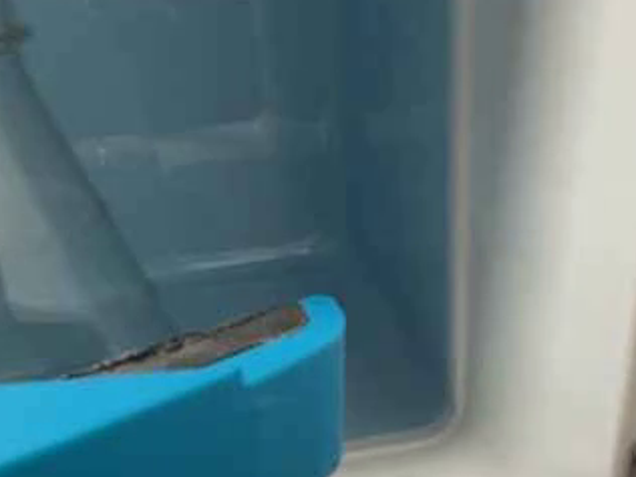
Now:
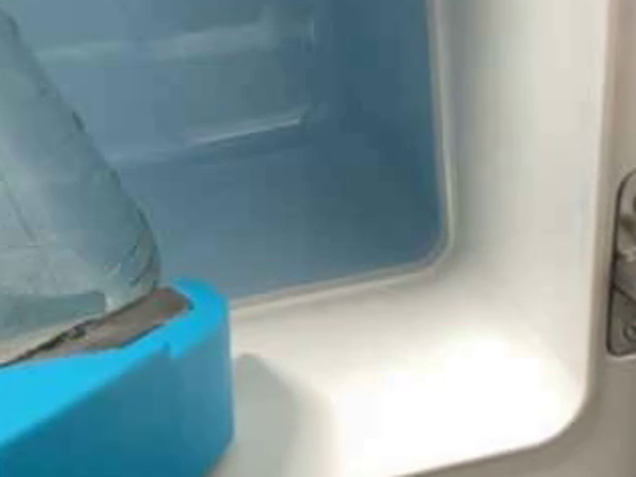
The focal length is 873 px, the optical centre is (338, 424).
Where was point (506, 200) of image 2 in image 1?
[517, 405]
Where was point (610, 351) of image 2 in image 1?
out of view
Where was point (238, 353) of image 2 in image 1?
out of view
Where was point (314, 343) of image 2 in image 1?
out of view
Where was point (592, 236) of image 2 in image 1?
out of view
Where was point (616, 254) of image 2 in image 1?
out of view
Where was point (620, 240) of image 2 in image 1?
out of view
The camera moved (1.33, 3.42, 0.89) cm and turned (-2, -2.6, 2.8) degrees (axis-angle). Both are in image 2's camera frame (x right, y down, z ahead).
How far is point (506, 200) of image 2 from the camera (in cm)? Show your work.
Match in image 1: (517, 405)
Lens distortion: small
Without the rotation = (517, 405) rotated by (2, 2.6, -2.8) degrees = (557, 364)
Shift in y = 364 - 200 = 164 px
Pixels from centre = 364 - 424 = -60 px
Depth = (focal length * move down - pixels from centre * move ahead) / shift = (873 * 3.42 - (-60) * 0.89) / 164 = (2985.66 - (-53.4)) / 164 = 3039.06 / 164 = 18.5 cm
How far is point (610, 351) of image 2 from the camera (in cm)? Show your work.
Match in image 1: out of view, so can't triangulate
Estimated depth: about 16.5 cm
